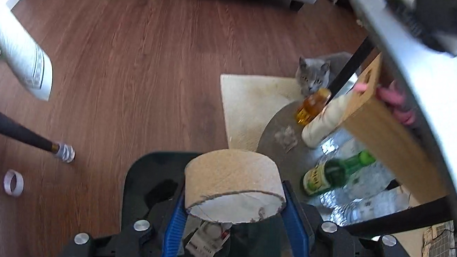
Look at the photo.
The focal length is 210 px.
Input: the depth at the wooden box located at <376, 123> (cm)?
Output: 24.6 cm
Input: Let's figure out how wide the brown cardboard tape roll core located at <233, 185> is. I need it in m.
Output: 0.046 m
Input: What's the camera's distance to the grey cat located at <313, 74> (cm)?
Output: 59.7 cm
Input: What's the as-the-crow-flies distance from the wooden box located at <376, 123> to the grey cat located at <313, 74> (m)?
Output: 0.388 m
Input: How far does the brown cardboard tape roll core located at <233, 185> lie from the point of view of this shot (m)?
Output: 0.086 m
